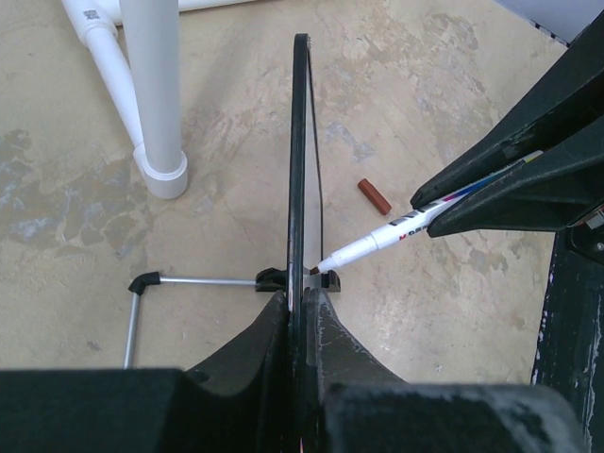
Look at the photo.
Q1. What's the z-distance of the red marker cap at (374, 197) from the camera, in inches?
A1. 15.8

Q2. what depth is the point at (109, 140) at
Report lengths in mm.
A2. 367

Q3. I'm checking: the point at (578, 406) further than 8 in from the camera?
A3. yes

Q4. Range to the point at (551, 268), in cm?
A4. 43.0

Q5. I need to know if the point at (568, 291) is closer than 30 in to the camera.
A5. yes

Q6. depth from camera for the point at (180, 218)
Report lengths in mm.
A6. 357

